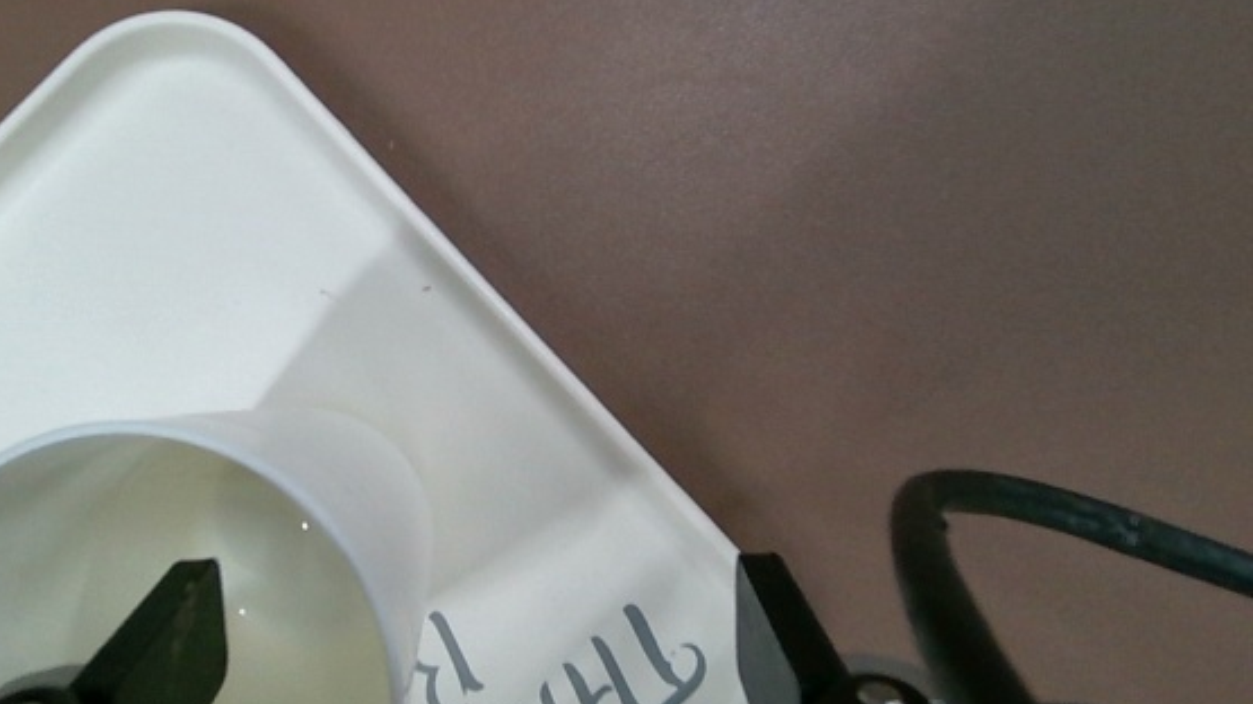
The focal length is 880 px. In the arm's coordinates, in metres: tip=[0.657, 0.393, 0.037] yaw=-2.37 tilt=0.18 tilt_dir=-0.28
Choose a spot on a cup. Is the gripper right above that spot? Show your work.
Cup: at (147, 544)
Spot straight below the gripper: (503, 514)
Error right in the picture: about -0.074 m
Error up in the picture: about -0.002 m
Picture right, in the arm's axes = (cos(yaw), sin(yaw)) = (cos(-2.37), sin(-2.37)) = (-0.717, -0.697)
Picture up, in the arm's axes = (-sin(yaw), cos(yaw)) = (0.697, -0.717)
Move = error right * picture right + error up * picture up = -0.074 * (-0.717, -0.697) + (-0.002) * (0.697, -0.717) = (0.052, 0.053) m
New position = tip + move = (0.657, 0.393) + (0.052, 0.053) = (0.709, 0.446) m
Length of the move = sqrt(0.052^2 + 0.053^2) = 0.074 m
Lined up (within 0.02 m)? 0.074 >= 0.02, so no
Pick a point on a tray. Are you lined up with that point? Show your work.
Tray: at (102, 226)
Spot straight below the gripper: (503, 514)
Error right in the picture: about -0.096 m
Error up in the picture: about 0.069 m
Picture right, in the arm's axes = (cos(yaw), sin(yaw)) = (cos(-2.37), sin(-2.37)) = (-0.717, -0.697)
Picture up, in the arm's axes = (-sin(yaw), cos(yaw)) = (0.697, -0.717)
Move = error right * picture right + error up * picture up = -0.096 * (-0.717, -0.697) + 0.069 * (0.697, -0.717) = (0.117, 0.017) m
New position = tip + move = (0.657, 0.393) + (0.117, 0.017) = (0.774, 0.410) m
Length of the move = sqrt(0.117^2 + 0.017^2) = 0.118 m
Lined up (within 0.02 m)? 0.118 >= 0.02, so no
